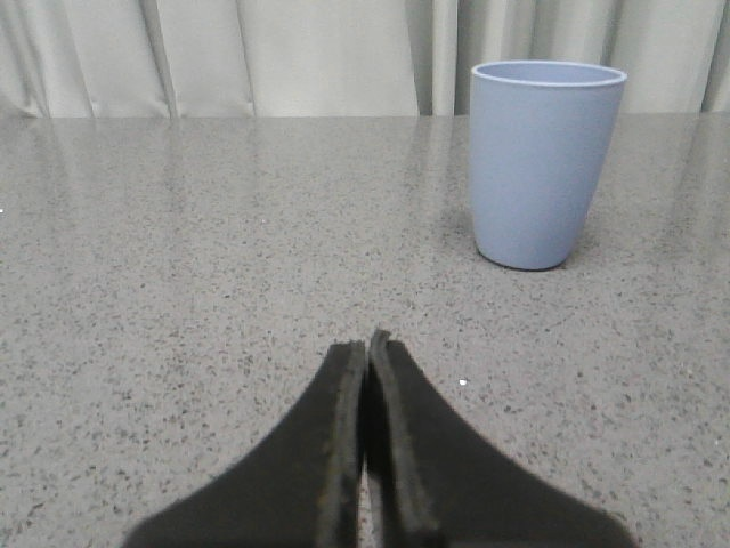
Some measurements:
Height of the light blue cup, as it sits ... 0.11 metres.
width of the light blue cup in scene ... 0.07 metres.
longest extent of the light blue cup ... 0.12 metres.
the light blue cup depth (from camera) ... 0.27 metres.
